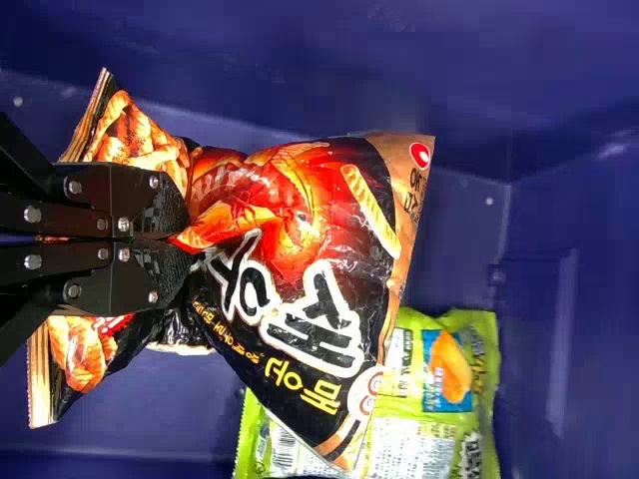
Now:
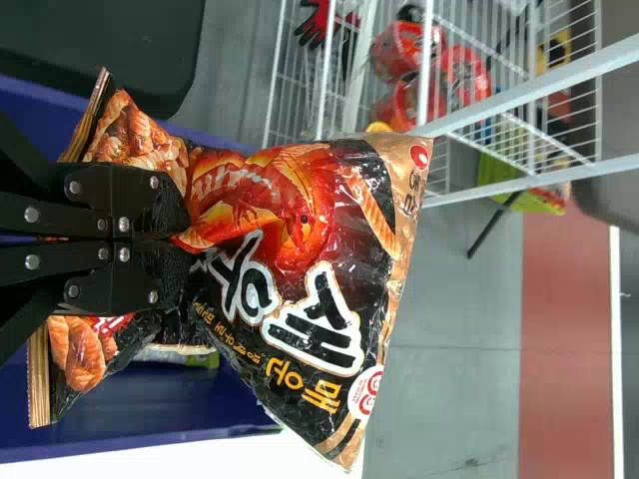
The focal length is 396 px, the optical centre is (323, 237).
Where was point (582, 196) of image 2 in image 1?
out of view
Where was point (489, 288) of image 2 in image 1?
out of view
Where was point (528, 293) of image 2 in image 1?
out of view
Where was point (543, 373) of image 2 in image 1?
out of view
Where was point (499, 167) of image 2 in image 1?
out of view
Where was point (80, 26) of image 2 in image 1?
out of view
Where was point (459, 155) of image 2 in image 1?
out of view
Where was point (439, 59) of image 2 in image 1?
out of view
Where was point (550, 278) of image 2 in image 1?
out of view
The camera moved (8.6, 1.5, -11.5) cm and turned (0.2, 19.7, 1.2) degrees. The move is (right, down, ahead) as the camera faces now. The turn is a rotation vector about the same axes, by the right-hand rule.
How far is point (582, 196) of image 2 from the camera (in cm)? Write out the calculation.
In image 1: out of view, so can't triangulate
Depth ~ 16.7 cm
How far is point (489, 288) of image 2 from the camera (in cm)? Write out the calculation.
In image 1: out of view, so can't triangulate
Depth ~ 44.8 cm
